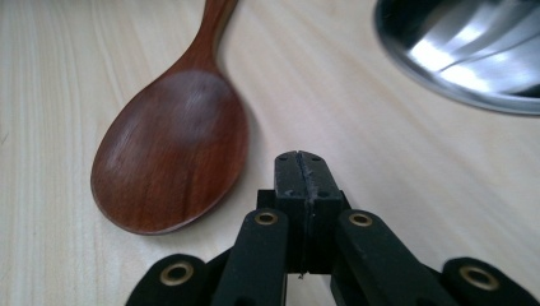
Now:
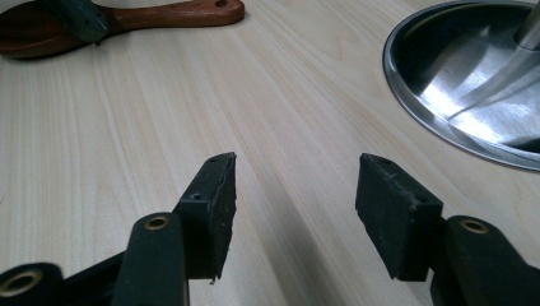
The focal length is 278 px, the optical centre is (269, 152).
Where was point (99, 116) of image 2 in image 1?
[99, 63]
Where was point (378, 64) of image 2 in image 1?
[368, 20]
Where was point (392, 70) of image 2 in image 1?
[382, 27]
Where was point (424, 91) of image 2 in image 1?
[415, 46]
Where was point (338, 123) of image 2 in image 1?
[328, 71]
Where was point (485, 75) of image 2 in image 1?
[477, 29]
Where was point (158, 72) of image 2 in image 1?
[156, 23]
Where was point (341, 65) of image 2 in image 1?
[336, 19]
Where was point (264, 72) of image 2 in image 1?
[260, 24]
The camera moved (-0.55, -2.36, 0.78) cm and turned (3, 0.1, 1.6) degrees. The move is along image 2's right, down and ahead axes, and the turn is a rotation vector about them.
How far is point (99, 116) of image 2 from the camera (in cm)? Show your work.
Same point in image 1: (99, 63)
Lens distortion: small
With the camera's turn undone = (99, 63) rotated by (-3, -0.1, -1.6) degrees = (99, 83)
Parallax in y = 83 - 116 = -33 px
Pixels from centre = 83 - 152 = -69 px
Depth = (focal length · move down - pixels from centre · move ahead) / parallax = (278 · (-2.36) - (-69) · 0.78) / (-33) = (-656.08 - (-53.82)) / (-33) = -602.26 / (-33) = 18.3 cm
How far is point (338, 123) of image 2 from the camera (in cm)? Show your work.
Same point in image 1: (328, 71)
Lens distortion: small
With the camera's turn undone = (328, 71) rotated by (-3, -0.1, -1.6) degrees = (325, 85)
Parallax in y = 85 - 123 = -38 px
Pixels from centre = 85 - 152 = -67 px
Depth = (focal length · move down - pixels from centre · move ahead) / parallax = (278 · (-2.36) - (-67) · 0.78) / (-38) = (-656.08 - (-52.26)) / (-38) = -603.82 / (-38) = 15.9 cm
